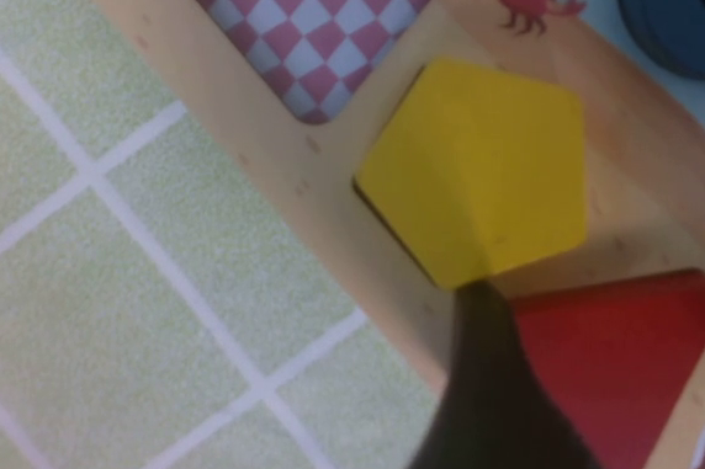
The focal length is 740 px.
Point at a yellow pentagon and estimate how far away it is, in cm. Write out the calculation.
Location: (482, 170)
Endpoints: (368, 201), (583, 127)
Size in pixels = √((583 − 368)² + (201 − 127)²) = 227 px
Real size ≈ 3.7 cm
Distance = focal length × real size / size in pixels = 740 × 3.7 / 227 = 12.1 cm
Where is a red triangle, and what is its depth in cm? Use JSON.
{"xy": [624, 360], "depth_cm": 12.0}
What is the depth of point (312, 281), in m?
0.127
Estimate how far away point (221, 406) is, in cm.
13.0
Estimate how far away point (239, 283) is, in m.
0.127
